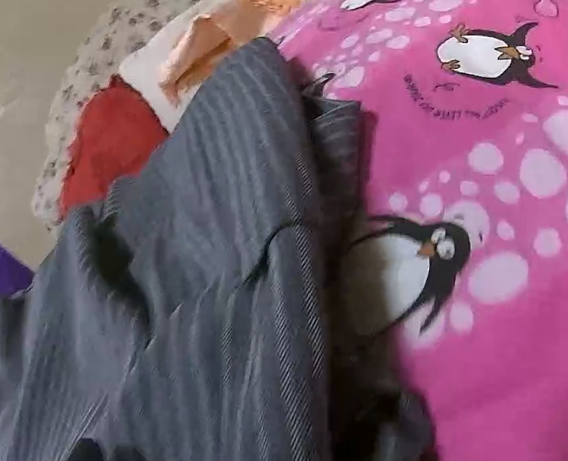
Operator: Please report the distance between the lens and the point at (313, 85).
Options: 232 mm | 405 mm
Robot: 232 mm
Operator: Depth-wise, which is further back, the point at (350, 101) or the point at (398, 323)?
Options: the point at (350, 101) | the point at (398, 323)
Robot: the point at (350, 101)
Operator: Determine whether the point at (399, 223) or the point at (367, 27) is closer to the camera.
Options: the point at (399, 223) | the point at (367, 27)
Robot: the point at (399, 223)
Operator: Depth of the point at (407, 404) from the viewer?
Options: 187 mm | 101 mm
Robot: 101 mm
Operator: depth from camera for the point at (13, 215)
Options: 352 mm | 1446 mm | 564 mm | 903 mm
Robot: 1446 mm
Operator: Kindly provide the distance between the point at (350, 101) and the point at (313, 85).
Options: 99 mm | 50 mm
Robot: 50 mm
